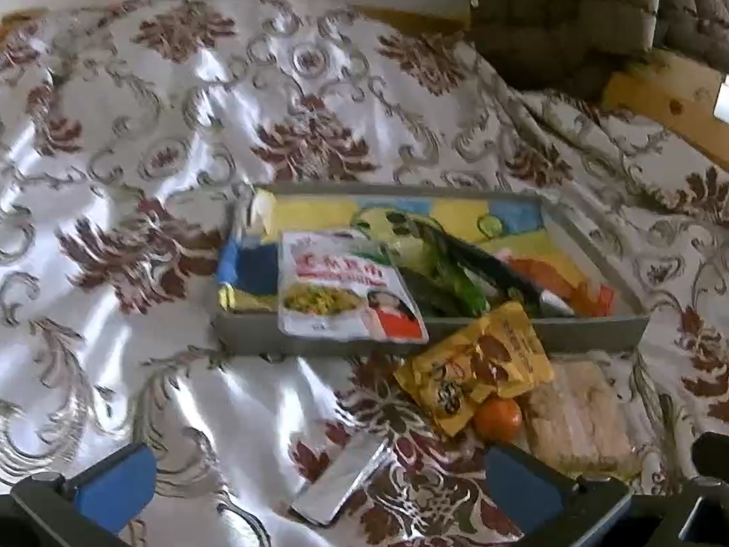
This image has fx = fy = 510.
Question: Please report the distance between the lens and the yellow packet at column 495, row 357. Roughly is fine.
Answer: The depth is 0.33 m.

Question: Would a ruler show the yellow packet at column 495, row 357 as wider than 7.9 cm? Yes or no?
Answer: no

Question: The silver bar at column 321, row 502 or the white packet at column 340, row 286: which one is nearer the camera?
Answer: The silver bar, I think.

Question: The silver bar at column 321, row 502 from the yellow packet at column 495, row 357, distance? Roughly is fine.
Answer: It comes to 0.16 m.

